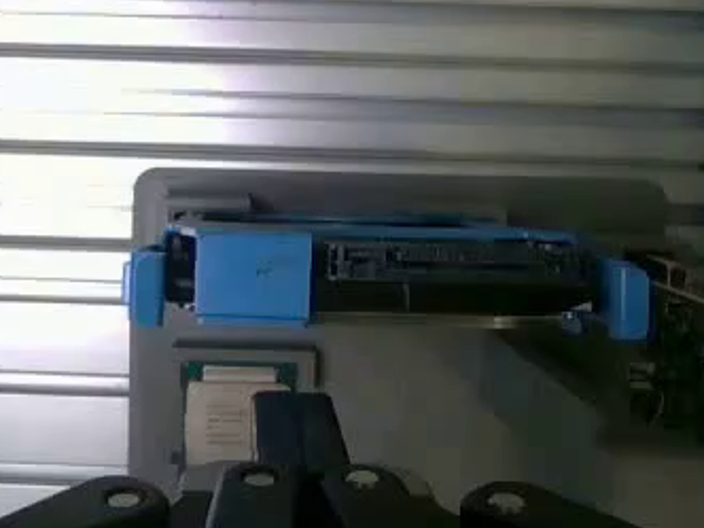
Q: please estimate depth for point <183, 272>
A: I'd say 19.0 cm.
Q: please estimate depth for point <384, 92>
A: I'd say 34.4 cm.
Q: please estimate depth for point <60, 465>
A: I'd say 35.0 cm.
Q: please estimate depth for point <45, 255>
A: I'd say 33.5 cm.
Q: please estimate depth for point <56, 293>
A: I'd say 33.9 cm.
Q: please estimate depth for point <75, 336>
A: I'd say 34.2 cm.
